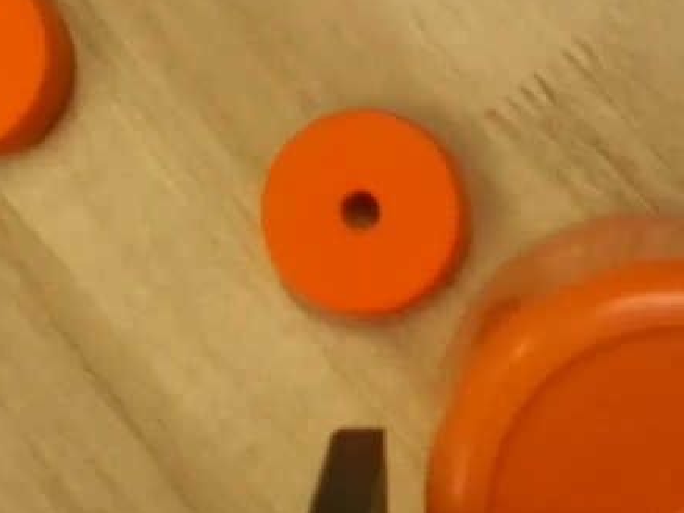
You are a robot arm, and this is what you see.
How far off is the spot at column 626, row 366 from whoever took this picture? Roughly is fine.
About 14 cm.
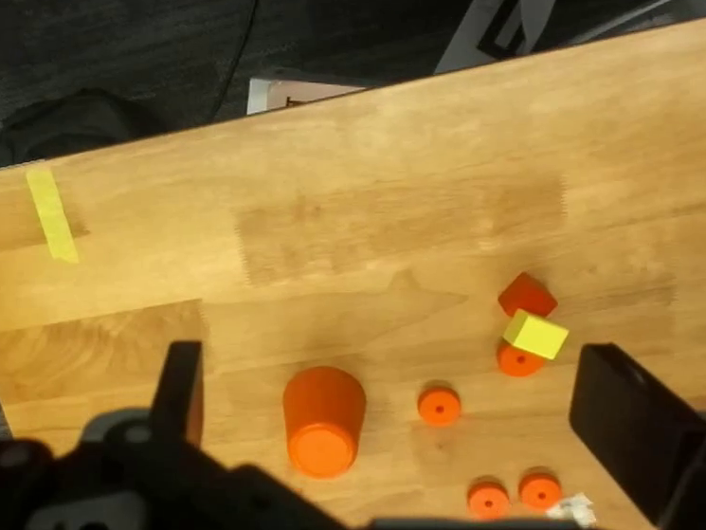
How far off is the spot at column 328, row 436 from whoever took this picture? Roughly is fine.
About 56 cm.
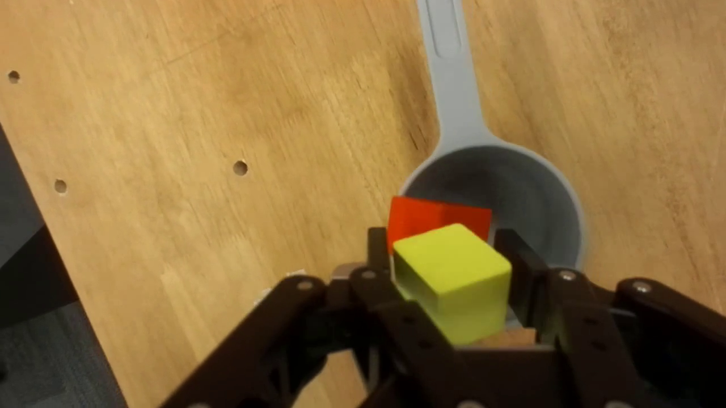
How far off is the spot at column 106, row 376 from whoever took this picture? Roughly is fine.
About 110 cm.
